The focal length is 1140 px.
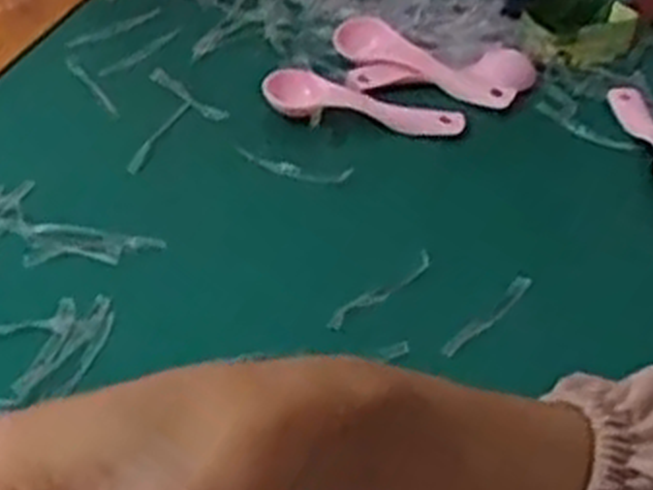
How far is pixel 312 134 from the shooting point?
62.8 centimetres

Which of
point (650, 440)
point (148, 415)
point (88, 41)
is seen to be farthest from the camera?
point (88, 41)

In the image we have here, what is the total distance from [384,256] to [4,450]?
37.2cm

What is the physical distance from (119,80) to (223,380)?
1.322 feet

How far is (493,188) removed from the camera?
602 mm

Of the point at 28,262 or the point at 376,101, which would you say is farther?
the point at 376,101

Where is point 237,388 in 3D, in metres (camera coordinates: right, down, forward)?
(-0.021, 0.034, 0.272)

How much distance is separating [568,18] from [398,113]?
135mm

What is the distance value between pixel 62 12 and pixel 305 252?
0.22 m

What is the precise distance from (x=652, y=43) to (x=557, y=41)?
0.194 ft

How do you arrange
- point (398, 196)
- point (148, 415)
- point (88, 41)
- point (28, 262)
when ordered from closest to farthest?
point (148, 415) < point (28, 262) < point (398, 196) < point (88, 41)

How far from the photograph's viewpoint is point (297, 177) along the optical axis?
0.60 metres

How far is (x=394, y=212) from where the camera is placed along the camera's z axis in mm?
595

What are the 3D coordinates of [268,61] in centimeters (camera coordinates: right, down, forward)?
(-3.5, -11.1, 68.4)

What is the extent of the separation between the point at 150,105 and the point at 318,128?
9.5cm

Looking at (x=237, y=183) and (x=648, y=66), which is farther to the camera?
(x=648, y=66)

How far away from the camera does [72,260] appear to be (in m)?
0.54

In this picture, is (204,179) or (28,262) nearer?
(28,262)

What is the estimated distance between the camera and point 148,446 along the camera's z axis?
251mm

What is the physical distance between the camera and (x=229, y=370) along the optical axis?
278mm

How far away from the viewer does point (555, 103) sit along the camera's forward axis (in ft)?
2.14

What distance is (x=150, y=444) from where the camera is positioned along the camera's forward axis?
25.1 centimetres

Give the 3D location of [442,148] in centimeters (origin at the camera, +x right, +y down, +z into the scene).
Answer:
(6.3, -5.3, 62.4)
